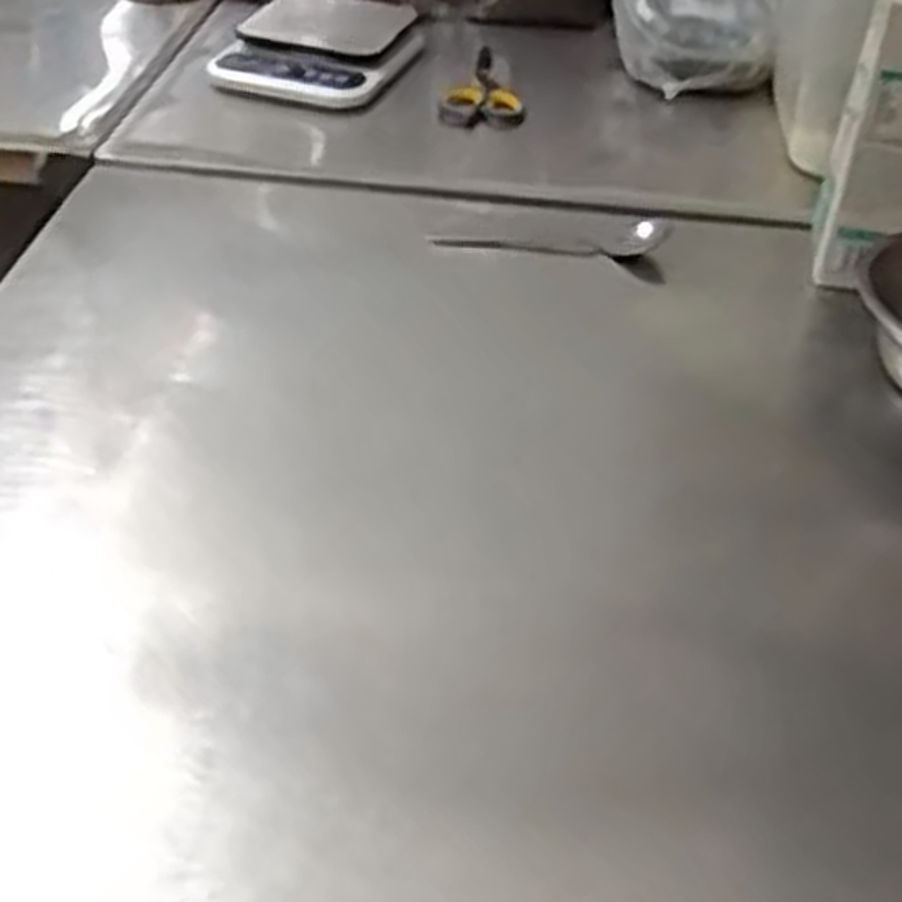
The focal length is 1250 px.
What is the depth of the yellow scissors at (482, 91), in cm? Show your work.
Opposite edges: (438, 106), (525, 107)
True span across the view ≈ 7.8 cm
Span in pixels = √((525 − 438)² + (107 − 106)²) = 87 px
Distance = focal length × true span / span in pixels = 1250 × 7.8 / 87 = 112.1 cm
